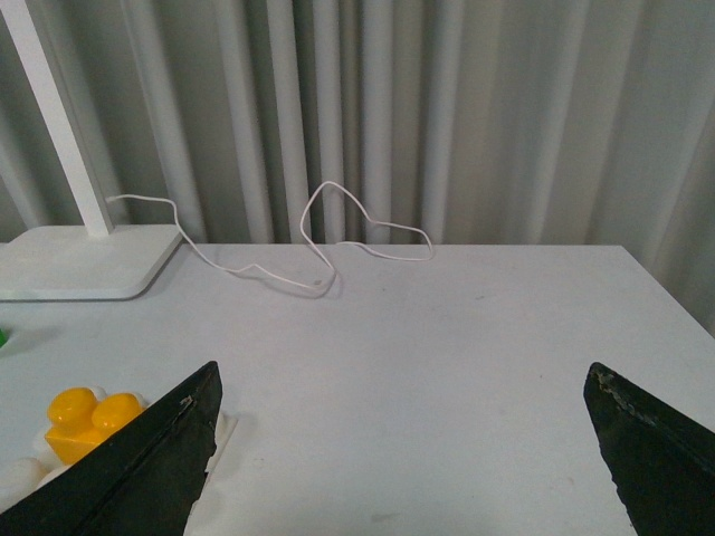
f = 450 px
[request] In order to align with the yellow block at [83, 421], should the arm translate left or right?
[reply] Left.
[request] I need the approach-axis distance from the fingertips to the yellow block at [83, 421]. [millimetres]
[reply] 121 millimetres.
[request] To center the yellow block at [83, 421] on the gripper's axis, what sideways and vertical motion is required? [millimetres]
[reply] 185 millimetres to the left / 154 millimetres down.
